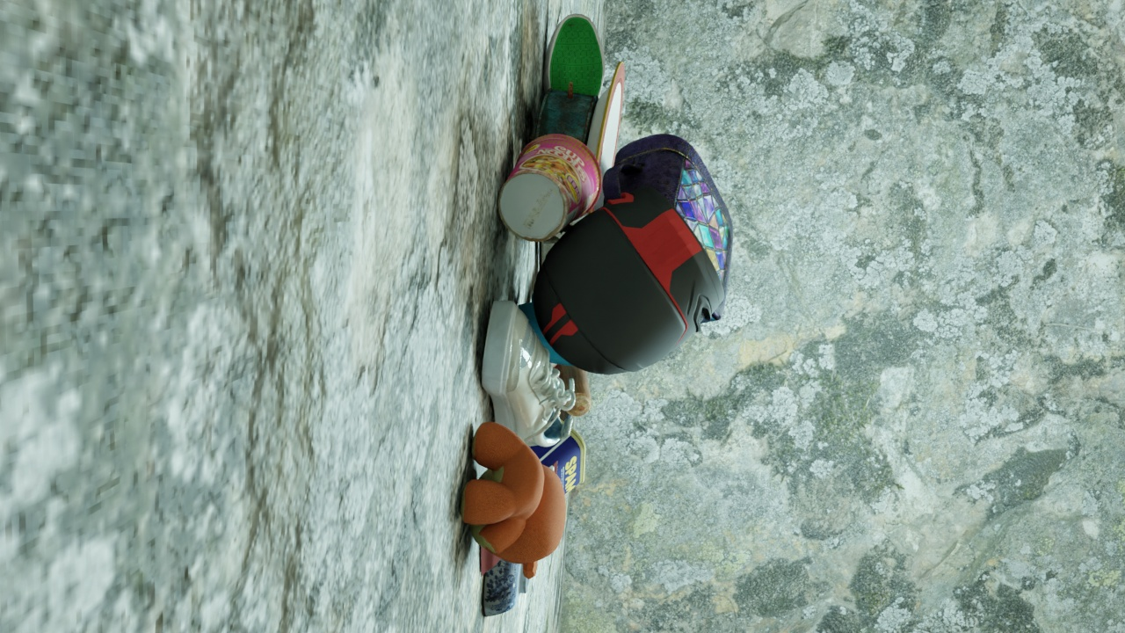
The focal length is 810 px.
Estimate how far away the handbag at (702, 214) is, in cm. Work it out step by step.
Edge pixels: (616, 155), (727, 285)
Actual size ~ 22.0 cm
Apparent size = sqrt((727 - 616)**2 + (285 - 155)**2) = 171 px
Distance from the camera = focal length * actual size / apparent size = 810 * 22.0 / 171 = 104.2 cm
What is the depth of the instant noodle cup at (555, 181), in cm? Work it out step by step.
Edge pixels: (547, 134), (547, 240)
Actual size ~ 10.8 cm
Apparent size = 240 - 134 = 106 px
Distance from the camera = focal length * actual size / apparent size = 810 * 10.8 / 106 = 82.5 cm
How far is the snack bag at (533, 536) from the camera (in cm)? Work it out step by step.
Edge pixels: (558, 473), (482, 572)
Actual size ~ 14.2 cm
Apparent size = sqrt((558 - 482)**2 + (572 - 473)**2) = 125 px
Distance from the camera = focal length * actual size / apparent size = 810 * 14.2 / 125 = 92.0 cm
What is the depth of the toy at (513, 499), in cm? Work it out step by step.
Edge pixels: (485, 422), (530, 577)
Actual size ~ 15.4 cm
Apparent size = sqrt((530 - 485)**2 + (577 - 422)**2) = 161 px
Distance from the camera = focal length * actual size / apparent size = 810 * 15.4 / 161 = 77.5 cm
